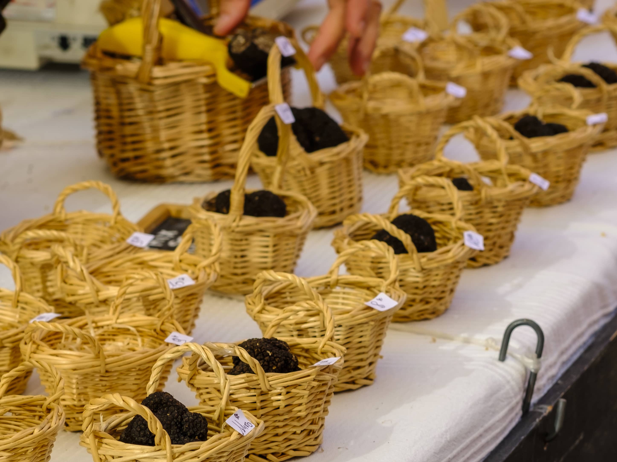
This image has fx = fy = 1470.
Prompt: please estimate depth for the black truffle near column 169, row 421
Answer in centimetres. Roughly is fine. Say it as you would aloud.
Response: One hundred five centimetres.

